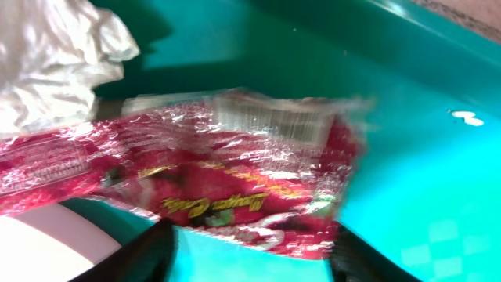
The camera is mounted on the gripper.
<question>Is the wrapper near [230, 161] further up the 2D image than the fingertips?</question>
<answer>yes</answer>
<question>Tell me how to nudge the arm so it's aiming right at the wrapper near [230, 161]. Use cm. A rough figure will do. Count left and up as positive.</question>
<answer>1, 3</answer>
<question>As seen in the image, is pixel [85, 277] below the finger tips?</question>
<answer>yes</answer>
